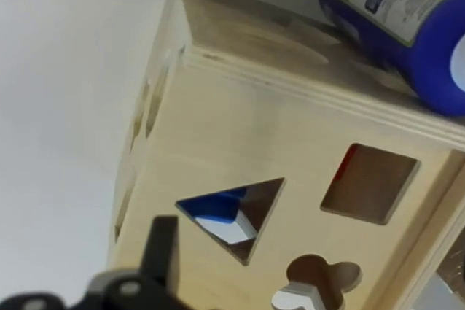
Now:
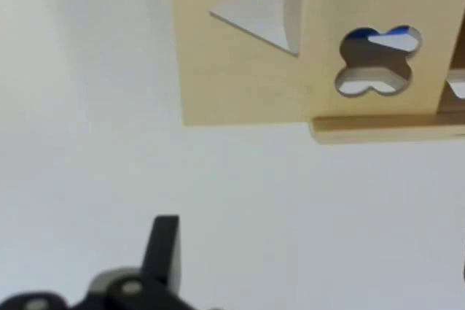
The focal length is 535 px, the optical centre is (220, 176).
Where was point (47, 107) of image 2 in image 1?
out of view
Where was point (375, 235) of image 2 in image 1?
out of view
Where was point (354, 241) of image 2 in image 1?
out of view
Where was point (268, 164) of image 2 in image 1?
out of view
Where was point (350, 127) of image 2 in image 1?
out of view
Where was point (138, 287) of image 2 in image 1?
on the gripper
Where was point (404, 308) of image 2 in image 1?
out of view
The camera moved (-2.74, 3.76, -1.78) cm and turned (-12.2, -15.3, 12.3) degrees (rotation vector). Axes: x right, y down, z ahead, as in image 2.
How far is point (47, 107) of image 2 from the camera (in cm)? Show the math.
In image 1: out of view, so can't triangulate
Depth by eye ~ 41.5 cm
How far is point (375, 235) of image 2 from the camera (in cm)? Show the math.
In image 1: out of view, so can't triangulate
Depth by eye ~ 51.5 cm
